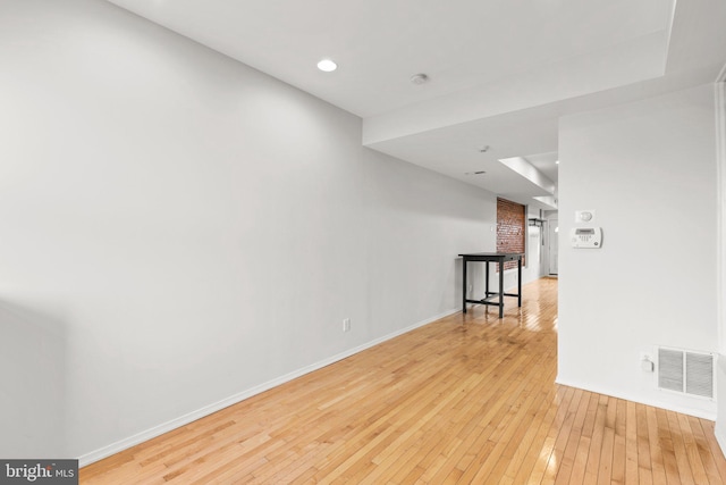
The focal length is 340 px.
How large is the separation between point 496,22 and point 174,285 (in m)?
2.72

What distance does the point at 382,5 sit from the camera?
201 centimetres

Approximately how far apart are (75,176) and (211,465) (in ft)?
5.79

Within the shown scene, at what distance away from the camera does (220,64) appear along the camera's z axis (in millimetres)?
2535

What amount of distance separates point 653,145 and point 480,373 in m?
2.34

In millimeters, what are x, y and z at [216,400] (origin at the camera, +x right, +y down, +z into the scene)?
(-1084, 1164, 2482)

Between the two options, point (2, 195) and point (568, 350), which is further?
point (568, 350)

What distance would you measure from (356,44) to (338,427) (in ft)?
8.74

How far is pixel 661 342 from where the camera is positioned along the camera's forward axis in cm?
252

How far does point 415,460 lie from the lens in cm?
190

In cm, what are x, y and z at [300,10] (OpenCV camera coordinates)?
(-39, -143, 208)

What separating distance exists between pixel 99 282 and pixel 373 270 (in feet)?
8.72

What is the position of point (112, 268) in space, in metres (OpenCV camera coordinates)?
(-1.48, 0.15, 1.99)

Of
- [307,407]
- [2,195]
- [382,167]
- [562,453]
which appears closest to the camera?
[2,195]

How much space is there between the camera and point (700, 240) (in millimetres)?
2381

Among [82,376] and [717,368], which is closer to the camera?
[82,376]

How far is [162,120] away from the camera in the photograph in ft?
7.25

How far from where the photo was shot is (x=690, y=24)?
174cm

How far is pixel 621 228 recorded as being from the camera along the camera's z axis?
267 centimetres

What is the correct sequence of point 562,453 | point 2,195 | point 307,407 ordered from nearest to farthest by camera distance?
1. point 2,195
2. point 562,453
3. point 307,407

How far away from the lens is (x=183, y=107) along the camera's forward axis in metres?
2.31

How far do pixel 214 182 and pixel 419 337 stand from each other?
3.09 meters

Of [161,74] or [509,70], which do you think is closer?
[161,74]
